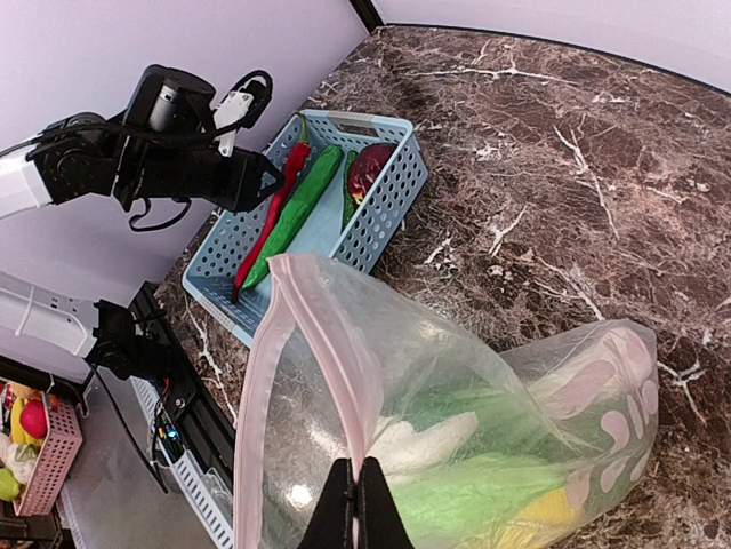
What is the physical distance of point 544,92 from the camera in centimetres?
43.9

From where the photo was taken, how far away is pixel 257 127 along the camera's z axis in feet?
2.292

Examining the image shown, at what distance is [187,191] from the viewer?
364mm

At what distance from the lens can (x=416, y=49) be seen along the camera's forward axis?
0.605m

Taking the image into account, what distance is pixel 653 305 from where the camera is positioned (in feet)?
0.935

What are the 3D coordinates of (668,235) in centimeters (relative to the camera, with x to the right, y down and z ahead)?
(30.9, -4.0, 29.9)

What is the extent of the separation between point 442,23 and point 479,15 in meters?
0.090

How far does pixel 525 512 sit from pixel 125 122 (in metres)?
0.432

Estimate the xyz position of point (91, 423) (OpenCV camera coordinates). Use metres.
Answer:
(-0.510, 0.287, 0.604)

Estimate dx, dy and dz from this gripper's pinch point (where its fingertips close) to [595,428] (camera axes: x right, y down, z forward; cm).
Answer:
(16.9, 5.5, 13.2)

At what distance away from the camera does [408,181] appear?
44.1 cm

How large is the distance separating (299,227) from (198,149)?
20.1 centimetres

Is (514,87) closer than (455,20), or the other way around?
(514,87)

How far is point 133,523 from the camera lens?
455mm

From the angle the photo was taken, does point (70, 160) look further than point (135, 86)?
No

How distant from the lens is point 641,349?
0.241 metres

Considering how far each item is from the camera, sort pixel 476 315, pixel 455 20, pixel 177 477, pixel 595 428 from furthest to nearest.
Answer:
1. pixel 455 20
2. pixel 177 477
3. pixel 476 315
4. pixel 595 428

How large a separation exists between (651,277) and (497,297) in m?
0.158

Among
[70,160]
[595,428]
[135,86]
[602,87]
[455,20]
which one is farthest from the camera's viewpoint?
[455,20]

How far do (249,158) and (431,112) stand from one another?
27.5 centimetres

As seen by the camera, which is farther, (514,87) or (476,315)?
(514,87)

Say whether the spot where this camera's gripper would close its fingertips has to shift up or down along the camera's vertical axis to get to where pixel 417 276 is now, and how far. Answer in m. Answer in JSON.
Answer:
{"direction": "up", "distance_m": 0.051}

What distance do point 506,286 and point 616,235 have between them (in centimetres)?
12.7

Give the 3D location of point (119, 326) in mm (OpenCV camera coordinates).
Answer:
(-315, 68, 456)

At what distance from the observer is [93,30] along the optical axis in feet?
1.390

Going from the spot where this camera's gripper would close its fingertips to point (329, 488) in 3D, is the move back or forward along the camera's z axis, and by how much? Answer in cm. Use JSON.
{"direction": "back", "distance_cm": 1.8}

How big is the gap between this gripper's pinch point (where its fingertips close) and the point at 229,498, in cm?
40.7
